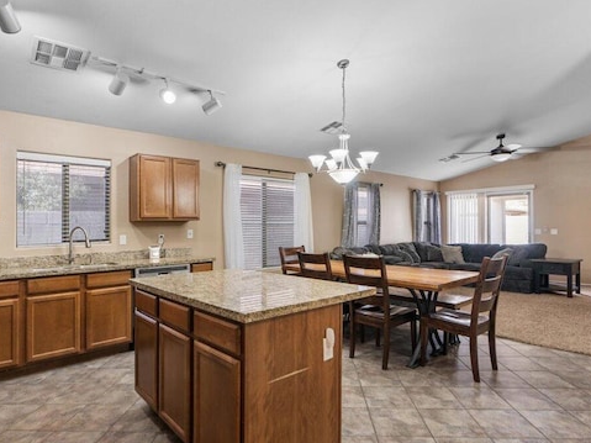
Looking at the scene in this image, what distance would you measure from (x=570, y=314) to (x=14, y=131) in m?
7.05

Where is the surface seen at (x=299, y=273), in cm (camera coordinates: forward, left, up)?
(397, -4, -56)

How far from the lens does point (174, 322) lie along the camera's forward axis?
78.8 inches

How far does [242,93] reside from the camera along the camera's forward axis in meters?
3.78

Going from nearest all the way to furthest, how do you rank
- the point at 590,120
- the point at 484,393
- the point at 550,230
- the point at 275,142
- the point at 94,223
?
the point at 484,393, the point at 94,223, the point at 275,142, the point at 590,120, the point at 550,230

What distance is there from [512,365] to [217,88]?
380cm

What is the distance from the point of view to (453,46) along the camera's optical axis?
3.49m

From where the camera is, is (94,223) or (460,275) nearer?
(460,275)

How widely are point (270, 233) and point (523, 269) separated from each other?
185 inches

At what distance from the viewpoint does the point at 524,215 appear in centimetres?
884

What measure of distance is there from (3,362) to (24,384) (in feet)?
0.79

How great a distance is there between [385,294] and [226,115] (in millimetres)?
2681

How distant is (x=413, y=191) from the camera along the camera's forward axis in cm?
866

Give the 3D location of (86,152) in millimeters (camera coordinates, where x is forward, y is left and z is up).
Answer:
(3869, 2257, 750)

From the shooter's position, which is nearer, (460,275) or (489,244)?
(460,275)

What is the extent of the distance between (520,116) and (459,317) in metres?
4.11

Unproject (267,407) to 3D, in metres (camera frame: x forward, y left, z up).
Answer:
(1.59, 0.12, -0.81)

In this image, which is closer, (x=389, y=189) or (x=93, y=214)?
(x=93, y=214)

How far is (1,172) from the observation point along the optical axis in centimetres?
337

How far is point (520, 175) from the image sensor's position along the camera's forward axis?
27.0 feet

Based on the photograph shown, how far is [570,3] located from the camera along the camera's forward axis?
10.0ft

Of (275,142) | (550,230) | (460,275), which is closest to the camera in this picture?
(460,275)

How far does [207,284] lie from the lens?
225cm
